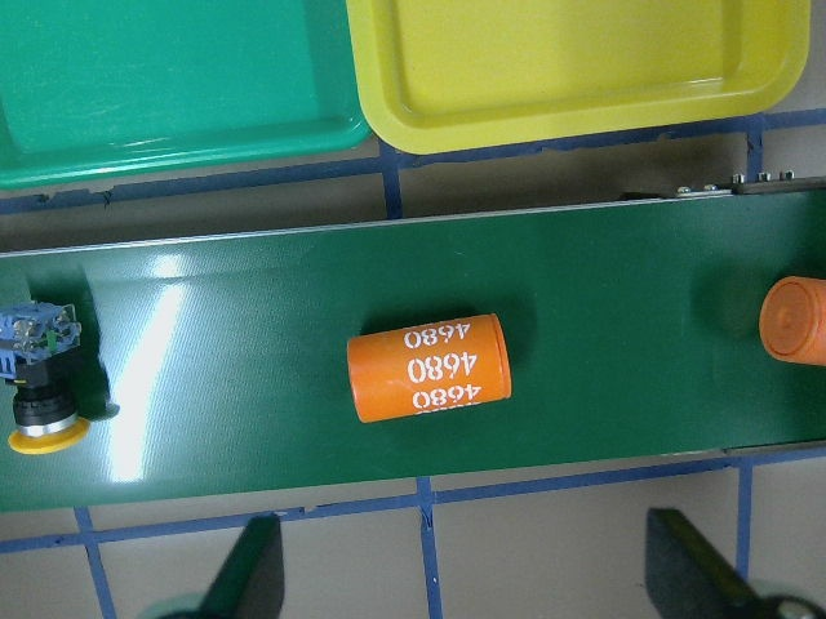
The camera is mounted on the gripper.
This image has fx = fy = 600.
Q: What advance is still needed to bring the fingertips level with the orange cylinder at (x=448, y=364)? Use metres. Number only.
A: 0.147
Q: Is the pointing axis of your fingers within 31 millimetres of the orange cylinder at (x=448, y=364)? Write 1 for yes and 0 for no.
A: 1
